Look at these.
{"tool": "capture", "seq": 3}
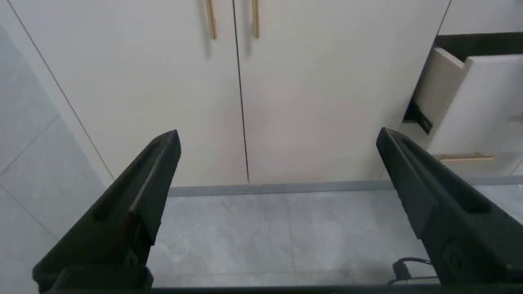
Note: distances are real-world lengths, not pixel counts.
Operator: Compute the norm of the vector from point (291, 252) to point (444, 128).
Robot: 54.6 cm
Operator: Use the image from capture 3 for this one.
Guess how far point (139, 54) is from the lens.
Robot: It's roughly 54.0 cm from the lens.
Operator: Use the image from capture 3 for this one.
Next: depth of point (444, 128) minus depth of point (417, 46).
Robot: 9.6 cm more distance.
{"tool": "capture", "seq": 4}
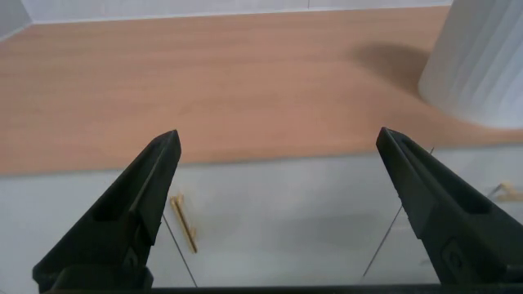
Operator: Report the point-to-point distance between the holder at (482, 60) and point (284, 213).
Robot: approx 33.6 cm
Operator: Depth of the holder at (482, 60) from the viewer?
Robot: 31.7 cm from the camera.
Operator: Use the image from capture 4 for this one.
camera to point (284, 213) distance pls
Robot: Around 44.0 cm.
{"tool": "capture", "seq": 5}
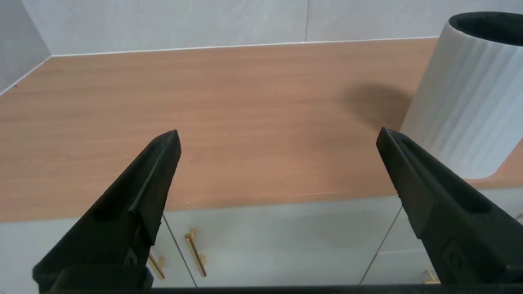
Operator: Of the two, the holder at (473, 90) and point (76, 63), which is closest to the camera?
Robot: The holder at (473, 90) is closest.
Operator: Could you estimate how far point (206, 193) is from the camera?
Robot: It's roughly 40.1 cm from the lens.
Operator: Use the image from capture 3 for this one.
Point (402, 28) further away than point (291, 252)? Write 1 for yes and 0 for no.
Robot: 0
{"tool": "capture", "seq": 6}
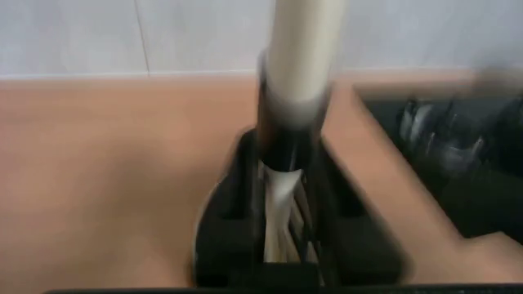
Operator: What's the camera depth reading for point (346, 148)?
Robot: 58.1 cm.
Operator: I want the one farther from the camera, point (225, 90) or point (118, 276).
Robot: I think point (225, 90).
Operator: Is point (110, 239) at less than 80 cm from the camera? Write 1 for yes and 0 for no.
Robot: 1
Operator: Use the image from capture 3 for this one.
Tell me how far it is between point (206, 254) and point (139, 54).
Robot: Somewhere around 59.4 cm.
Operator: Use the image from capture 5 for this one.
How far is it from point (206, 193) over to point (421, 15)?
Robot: ~87.0 cm
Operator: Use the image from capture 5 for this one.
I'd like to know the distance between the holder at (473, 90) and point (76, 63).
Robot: Estimated: 92.2 cm.
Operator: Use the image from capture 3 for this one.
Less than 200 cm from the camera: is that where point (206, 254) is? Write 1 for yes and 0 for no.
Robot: 1
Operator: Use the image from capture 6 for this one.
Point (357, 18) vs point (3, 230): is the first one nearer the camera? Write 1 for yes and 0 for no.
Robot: 0
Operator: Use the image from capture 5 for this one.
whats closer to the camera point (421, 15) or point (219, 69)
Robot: Looks like point (219, 69).
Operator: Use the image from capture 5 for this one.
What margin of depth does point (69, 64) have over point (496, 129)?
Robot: Something like 39.7 cm.
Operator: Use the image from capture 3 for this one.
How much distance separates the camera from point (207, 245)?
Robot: That's 84.2 cm.
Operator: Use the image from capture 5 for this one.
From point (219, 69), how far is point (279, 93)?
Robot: Somewhere around 19.6 cm.
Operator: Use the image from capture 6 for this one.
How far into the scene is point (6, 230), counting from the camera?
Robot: Depth: 34.7 cm.
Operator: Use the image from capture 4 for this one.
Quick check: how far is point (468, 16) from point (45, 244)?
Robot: My estimate is 69.5 cm.
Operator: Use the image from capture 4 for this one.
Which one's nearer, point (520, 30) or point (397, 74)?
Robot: Should be point (520, 30).
